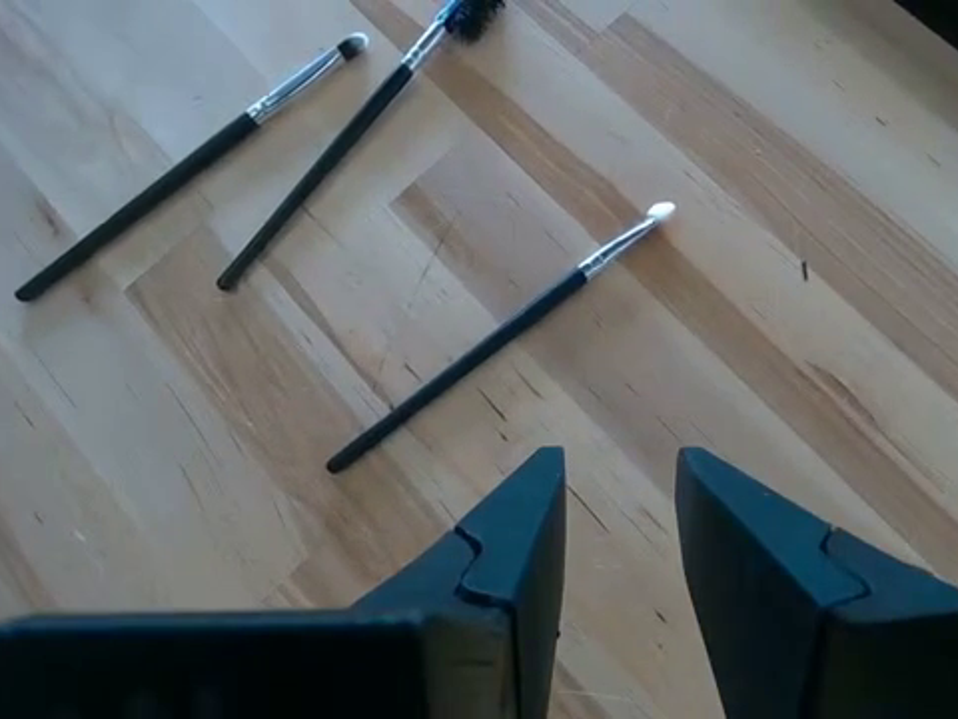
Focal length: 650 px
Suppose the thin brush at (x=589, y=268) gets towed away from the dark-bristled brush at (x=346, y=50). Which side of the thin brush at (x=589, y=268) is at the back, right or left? left
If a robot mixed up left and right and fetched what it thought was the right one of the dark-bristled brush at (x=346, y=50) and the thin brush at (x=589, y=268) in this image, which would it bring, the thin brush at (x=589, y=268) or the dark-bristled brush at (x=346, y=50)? the dark-bristled brush
